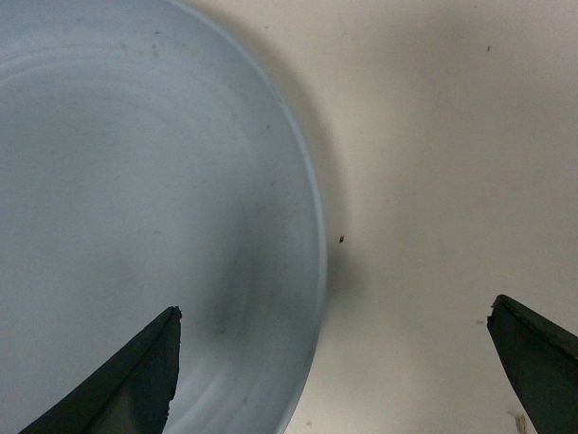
> depth from camera for the spot at pixel (x=120, y=239)
I need it in inches. Tell me briefly.
From the lens, the spot at pixel (x=120, y=239) is about 6.1 inches away.
> What's the camera's distance to the spot at pixel (x=214, y=374) in inches? Tell me briefly.
In camera coordinates, the spot at pixel (x=214, y=374) has a depth of 5.6 inches.
> Estimate depth: the spot at pixel (x=441, y=298). I need it in inches. Tell me briefly.
From the viewpoint of this photo, the spot at pixel (x=441, y=298) is 5.8 inches away.
